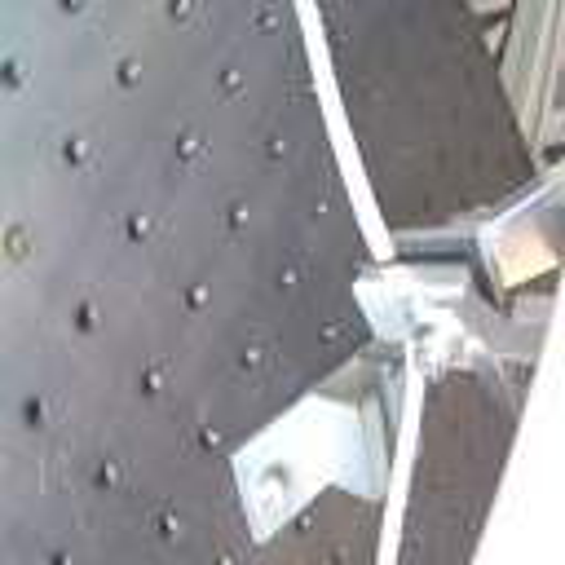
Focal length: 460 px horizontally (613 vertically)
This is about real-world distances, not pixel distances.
Give an estimate of the distance between pixel column 514, row 28 and pixel column 19, row 267. Reply in plain English.
Straight line: 0.433 m.
Give an estimate of the distance between pixel column 244, row 333 and pixel column 227, row 403. Reply in plain English.
Straight line: 0.018 m.
Give an estimate of the distance between pixel column 174, row 337 and pixel column 253, row 222. Reply in plain English.
Straight line: 0.039 m.
Compared with pixel column 19, row 267, is pixel column 364, row 121 closer to the camera?
No
Pixel column 253, row 222 — depth? Reply in plain English.
Looks like 0.153 m.
Quick one: depth of pixel column 174, row 337? Reply in plain English.
Maybe 0.136 m.
